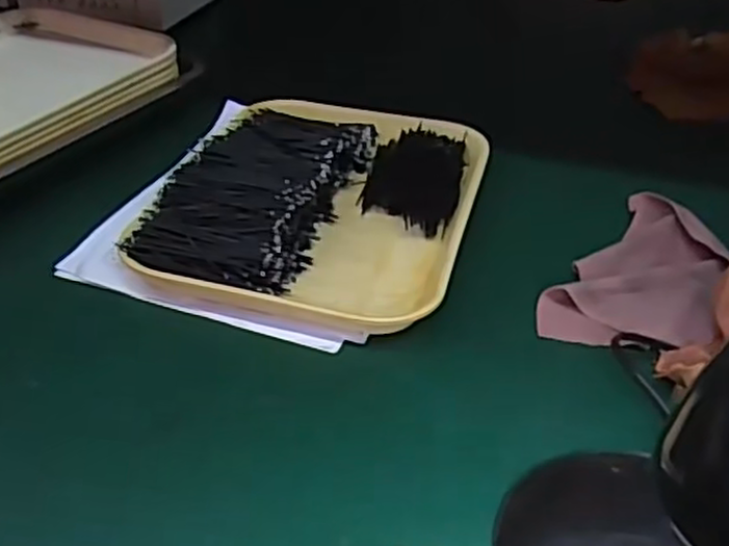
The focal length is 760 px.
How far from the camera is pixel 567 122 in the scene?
1.388 m

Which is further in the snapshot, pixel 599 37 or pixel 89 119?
pixel 599 37

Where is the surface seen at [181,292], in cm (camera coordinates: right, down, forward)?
(-11.8, 1.2, 47.9)

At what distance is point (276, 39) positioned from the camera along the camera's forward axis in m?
1.380

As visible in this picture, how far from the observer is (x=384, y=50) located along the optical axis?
55.62 inches

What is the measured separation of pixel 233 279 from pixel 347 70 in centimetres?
101.7

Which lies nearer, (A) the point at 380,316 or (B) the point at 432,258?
(A) the point at 380,316

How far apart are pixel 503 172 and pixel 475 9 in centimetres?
65.0

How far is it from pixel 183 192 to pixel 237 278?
8.8cm

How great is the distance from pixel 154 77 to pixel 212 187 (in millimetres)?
205

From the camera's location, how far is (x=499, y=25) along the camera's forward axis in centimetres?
136.1

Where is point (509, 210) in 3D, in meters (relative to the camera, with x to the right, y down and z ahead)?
(0.122, -0.054, 0.667)

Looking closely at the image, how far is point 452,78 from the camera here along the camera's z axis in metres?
1.402

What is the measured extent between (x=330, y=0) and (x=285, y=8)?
0.269 ft

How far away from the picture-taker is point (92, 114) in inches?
24.01

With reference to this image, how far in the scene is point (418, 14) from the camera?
1.380m

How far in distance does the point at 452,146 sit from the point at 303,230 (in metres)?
0.168

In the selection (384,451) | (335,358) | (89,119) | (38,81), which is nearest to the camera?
(384,451)

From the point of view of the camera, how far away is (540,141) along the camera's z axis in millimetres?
1399

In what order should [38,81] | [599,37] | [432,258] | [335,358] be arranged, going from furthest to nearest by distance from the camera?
[599,37]
[38,81]
[432,258]
[335,358]

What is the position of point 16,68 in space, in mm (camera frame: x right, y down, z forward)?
(-349, -206, 733)

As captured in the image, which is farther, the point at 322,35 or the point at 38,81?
the point at 322,35

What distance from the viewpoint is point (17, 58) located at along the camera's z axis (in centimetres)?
73.2
